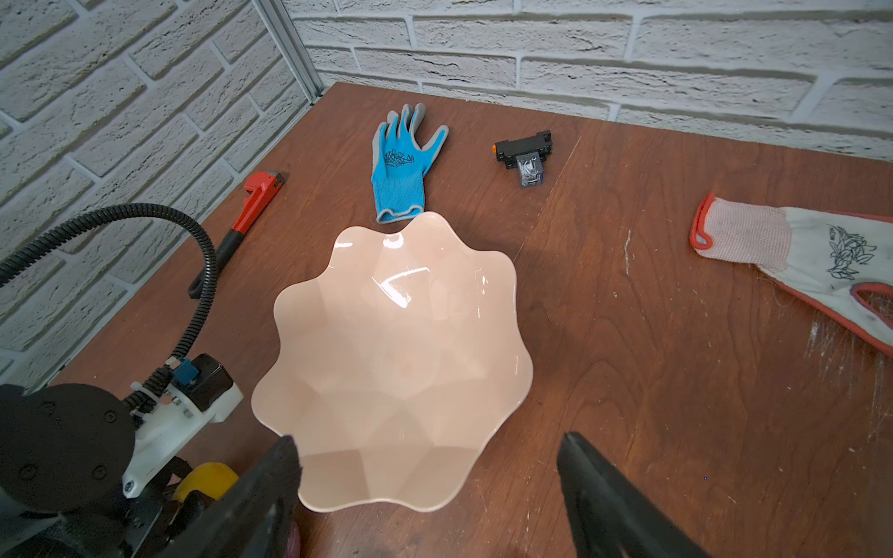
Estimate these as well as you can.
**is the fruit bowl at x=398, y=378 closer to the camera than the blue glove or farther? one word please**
closer

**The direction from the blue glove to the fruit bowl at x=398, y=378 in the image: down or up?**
down

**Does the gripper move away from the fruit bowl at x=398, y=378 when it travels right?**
yes

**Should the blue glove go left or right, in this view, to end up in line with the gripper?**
right

